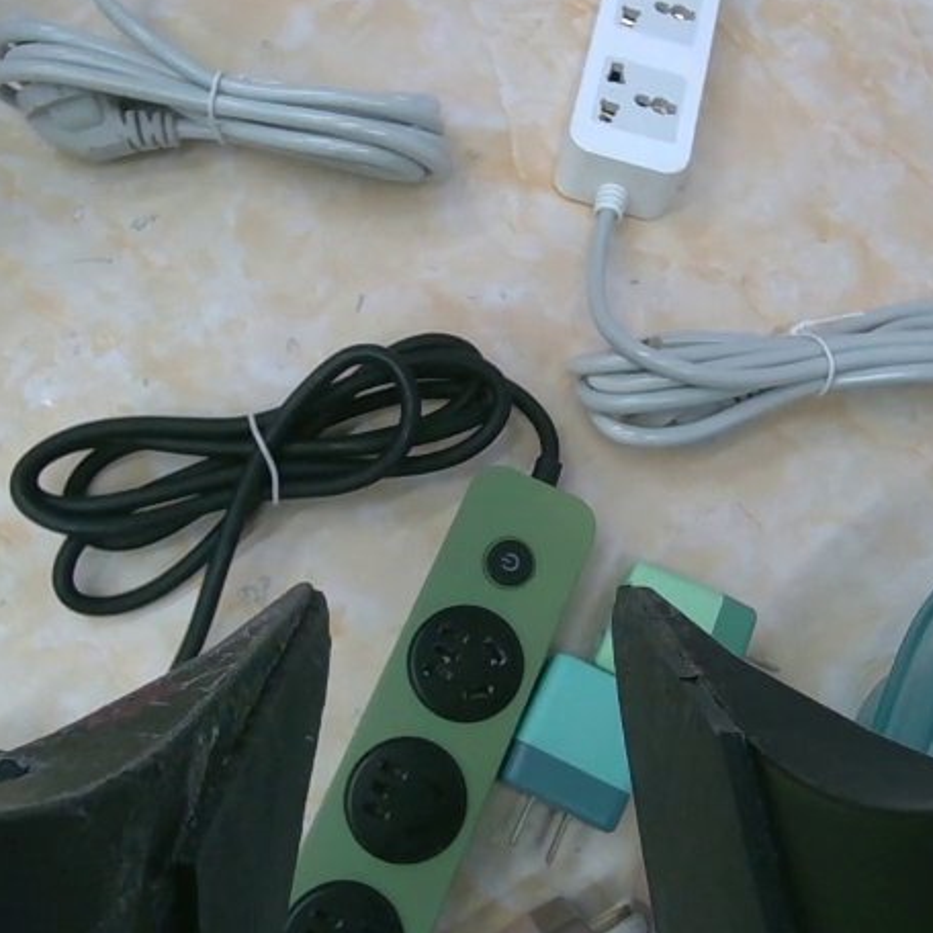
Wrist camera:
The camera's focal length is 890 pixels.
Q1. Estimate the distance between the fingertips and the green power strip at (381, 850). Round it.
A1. around 15 centimetres

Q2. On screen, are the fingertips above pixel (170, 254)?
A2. no

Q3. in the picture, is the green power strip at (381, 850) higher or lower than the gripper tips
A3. lower

